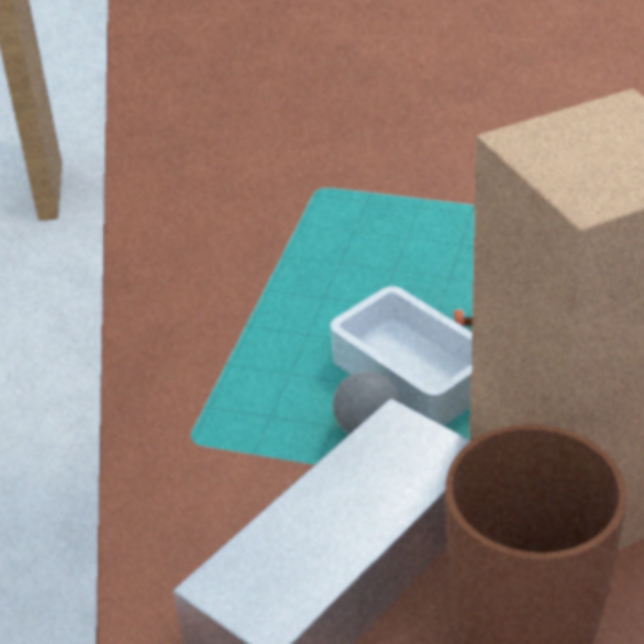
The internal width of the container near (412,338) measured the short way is 5 cm.
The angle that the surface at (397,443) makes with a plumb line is 90°.
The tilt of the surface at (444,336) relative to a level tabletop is 88°.
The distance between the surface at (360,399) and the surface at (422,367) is 8 cm.
